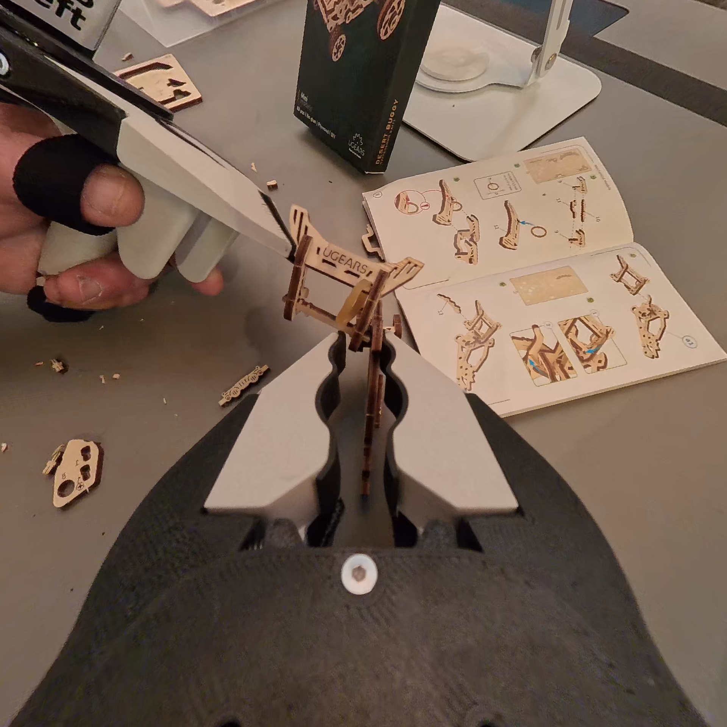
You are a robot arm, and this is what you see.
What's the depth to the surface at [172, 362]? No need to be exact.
approximately 18 centimetres
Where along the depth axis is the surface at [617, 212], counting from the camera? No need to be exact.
approximately 20 centimetres
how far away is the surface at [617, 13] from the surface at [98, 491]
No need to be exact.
approximately 61 centimetres
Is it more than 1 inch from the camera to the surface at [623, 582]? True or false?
true
